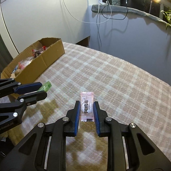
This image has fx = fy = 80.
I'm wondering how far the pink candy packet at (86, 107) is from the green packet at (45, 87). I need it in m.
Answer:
0.084 meters
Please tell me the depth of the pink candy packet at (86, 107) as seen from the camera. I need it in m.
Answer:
0.118 meters
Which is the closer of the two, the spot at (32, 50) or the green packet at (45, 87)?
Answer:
The green packet at (45, 87)
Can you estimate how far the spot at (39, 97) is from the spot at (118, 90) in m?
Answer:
0.168 meters
